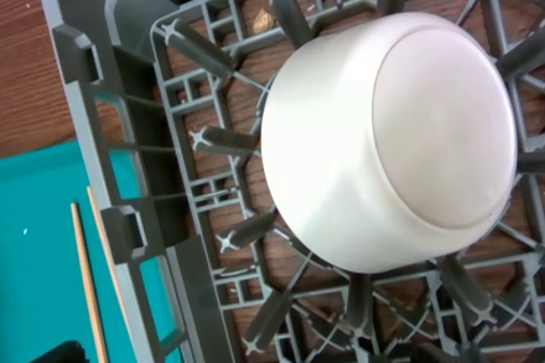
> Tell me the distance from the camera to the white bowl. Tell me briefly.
The camera is 15 cm from the white bowl.
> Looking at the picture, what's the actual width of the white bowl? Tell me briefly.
My estimate is 10 cm.
